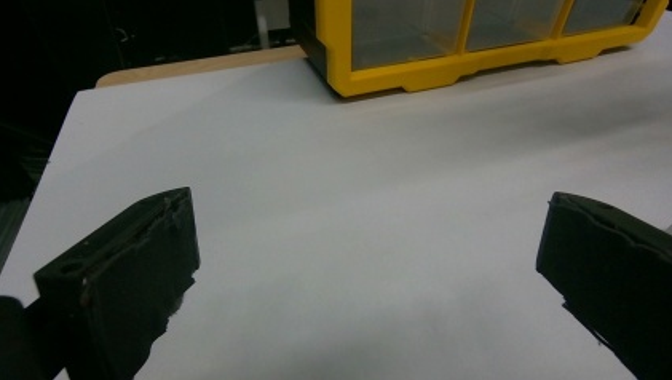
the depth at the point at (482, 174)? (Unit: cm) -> 24.7 cm
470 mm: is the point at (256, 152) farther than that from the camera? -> no
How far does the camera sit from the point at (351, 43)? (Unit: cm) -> 28.8 cm
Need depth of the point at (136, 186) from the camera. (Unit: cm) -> 24.4 cm
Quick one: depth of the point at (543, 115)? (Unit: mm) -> 304 mm
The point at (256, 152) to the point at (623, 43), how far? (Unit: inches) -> 16.8 in
